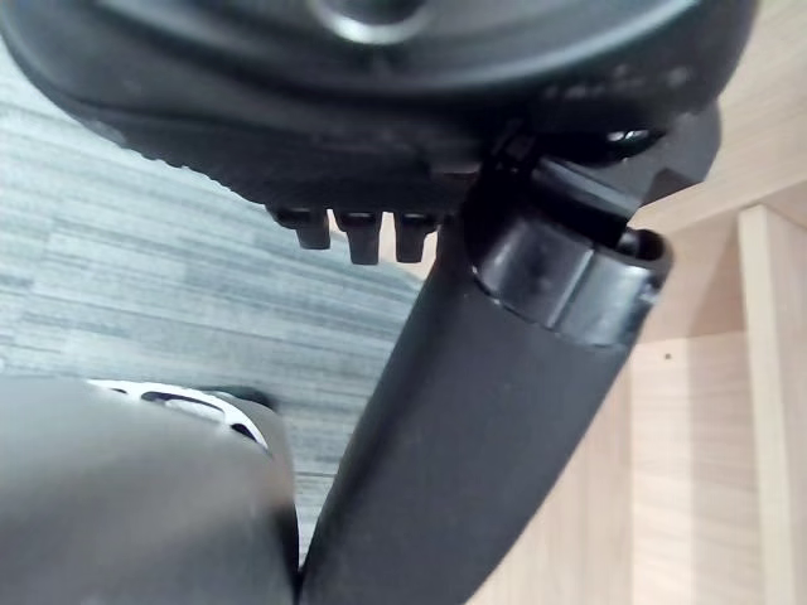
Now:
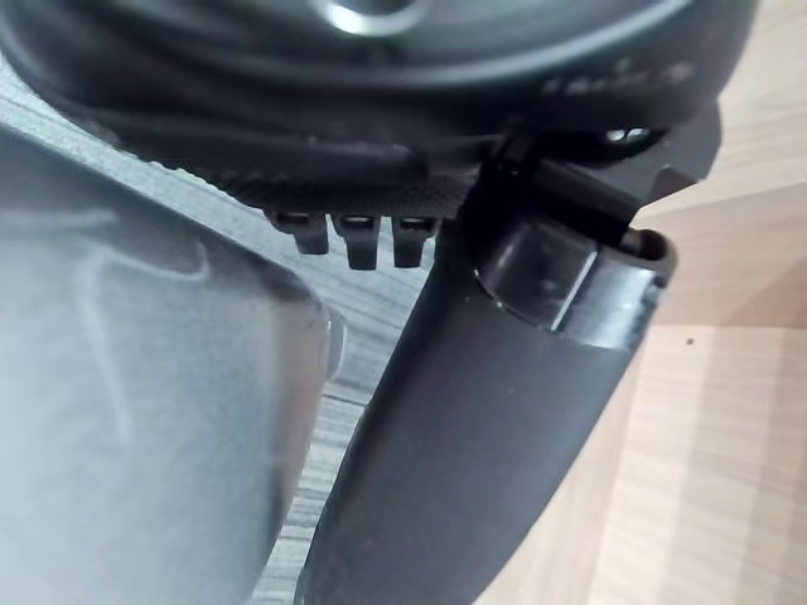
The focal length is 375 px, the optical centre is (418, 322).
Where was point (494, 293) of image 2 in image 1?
moved
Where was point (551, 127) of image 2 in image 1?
on the gripper
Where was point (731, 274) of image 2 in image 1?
[661, 300]
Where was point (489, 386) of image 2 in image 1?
moved
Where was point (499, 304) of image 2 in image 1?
moved
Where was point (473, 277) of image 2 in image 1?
on the gripper
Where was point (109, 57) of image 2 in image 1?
on the gripper
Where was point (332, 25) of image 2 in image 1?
moved
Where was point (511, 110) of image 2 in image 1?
on the gripper
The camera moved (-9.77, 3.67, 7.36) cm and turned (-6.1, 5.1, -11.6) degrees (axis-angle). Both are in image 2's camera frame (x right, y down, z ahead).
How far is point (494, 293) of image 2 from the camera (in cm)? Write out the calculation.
Same point in image 1: it moved, so can't triangulate
Depth by eye ~ 5.0 cm
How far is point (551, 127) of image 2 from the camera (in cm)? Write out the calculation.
Same point in image 1: it moves with the camera, so can't triangulate
Depth by eye ~ 4.8 cm
